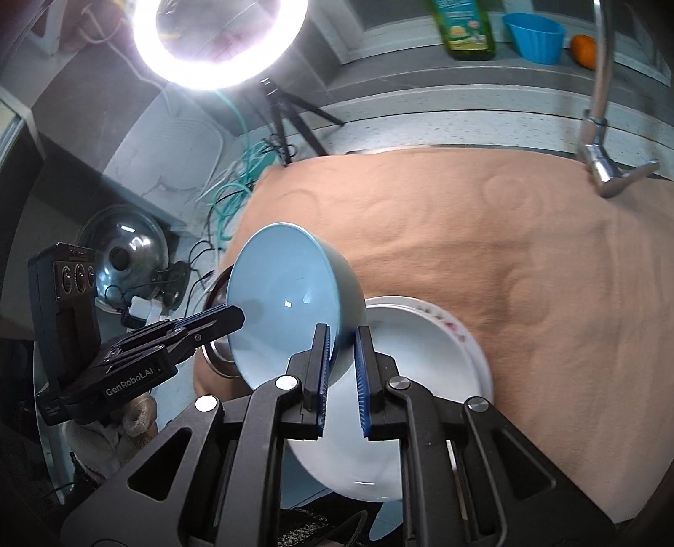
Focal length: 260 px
<question>Could you check which is nearer to the camera, the spot at pixel (x=366, y=48) or the spot at pixel (x=191, y=139)?</question>
<answer>Pretty sure it's the spot at pixel (x=366, y=48).</answer>
<question>Let me know how far beyond the spot at pixel (x=397, y=81) the spot at pixel (x=269, y=174) sits along the viewing direction. Report lengths in inches.</question>
<answer>Roughly 4.2 in farther from the camera.</answer>
<question>Tell me how far into the scene the spot at pixel (x=255, y=203) sits, measured from the camera. Report lengths in inches.</question>
<answer>It's roughly 17.7 in from the lens.</answer>
<question>Give me the range from the camera to the spot at pixel (x=475, y=129). Report lengths in inches.</question>
<answer>Approximately 12.9 in.</answer>
<question>i need the depth for the spot at pixel (x=491, y=301)
Report lengths in inches.</question>
<answer>It's about 8.2 in away.</answer>
<question>Q: distance between the spot at pixel (x=191, y=139) and the spot at pixel (x=397, y=81)? Report lengths in inches.</question>
<answer>roughly 20.4 in</answer>
